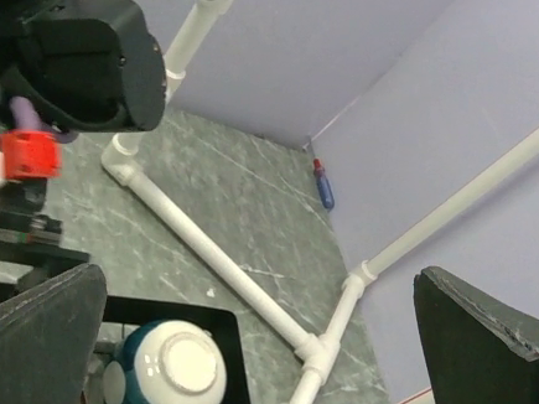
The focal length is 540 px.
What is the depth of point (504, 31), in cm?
75.4
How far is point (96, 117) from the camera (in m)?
0.288
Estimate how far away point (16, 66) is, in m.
0.283
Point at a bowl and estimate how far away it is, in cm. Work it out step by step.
Location: (166, 368)
Endpoints: (103, 382), (226, 382)
Size in the image = 226 - 103 = 123 px
True size ≈ 11.1 cm
Depth = focal length * true size / size in the image = 540 * 11.1 / 123 = 48.7 cm
